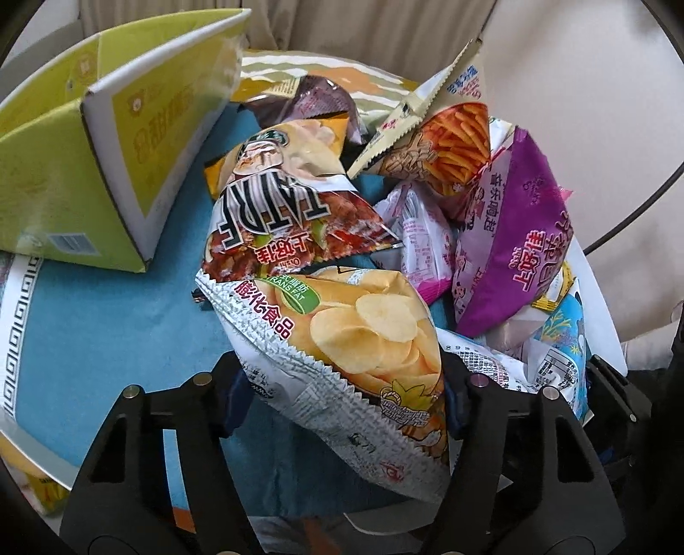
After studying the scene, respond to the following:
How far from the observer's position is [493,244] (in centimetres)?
15.3

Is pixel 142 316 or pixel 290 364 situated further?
pixel 142 316

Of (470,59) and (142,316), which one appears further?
(142,316)

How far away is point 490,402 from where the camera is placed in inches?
2.48

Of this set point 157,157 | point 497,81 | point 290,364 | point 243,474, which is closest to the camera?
point 290,364

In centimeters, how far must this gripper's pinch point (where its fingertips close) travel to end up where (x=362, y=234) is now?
5.2

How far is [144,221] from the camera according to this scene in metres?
0.142

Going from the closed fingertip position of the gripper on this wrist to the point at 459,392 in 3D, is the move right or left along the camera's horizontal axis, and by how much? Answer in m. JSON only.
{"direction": "right", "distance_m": 0.039}

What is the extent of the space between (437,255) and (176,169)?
22.7 centimetres

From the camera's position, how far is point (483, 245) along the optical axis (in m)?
0.161

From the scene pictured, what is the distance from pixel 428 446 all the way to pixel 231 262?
12.6 centimetres

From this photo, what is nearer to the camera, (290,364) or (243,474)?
(290,364)

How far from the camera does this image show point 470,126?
0.142 m

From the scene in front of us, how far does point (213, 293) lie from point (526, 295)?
0.193 metres

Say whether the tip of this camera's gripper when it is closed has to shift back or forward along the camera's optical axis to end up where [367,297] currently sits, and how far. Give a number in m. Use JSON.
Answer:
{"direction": "back", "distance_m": 0.035}

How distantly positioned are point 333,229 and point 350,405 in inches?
3.42

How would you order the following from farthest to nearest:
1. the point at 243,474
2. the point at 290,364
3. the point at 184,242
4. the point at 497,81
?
the point at 497,81 → the point at 184,242 → the point at 243,474 → the point at 290,364

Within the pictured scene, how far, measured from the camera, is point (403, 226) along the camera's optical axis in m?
0.179

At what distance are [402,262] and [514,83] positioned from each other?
1264mm

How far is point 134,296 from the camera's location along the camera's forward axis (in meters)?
0.150

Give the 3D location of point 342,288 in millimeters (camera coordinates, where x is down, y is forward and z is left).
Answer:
(9, 97, 0)

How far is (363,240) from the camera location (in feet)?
0.448

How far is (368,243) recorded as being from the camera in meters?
0.137

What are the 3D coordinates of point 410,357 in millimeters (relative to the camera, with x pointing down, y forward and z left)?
(32, 83, -23)

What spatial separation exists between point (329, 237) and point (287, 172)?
42mm

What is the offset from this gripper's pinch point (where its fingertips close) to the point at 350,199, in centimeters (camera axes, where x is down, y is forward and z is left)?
(-6.9, 0.4, -0.4)

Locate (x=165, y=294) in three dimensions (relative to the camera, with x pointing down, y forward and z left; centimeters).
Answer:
(2.2, 15.7, 12.8)
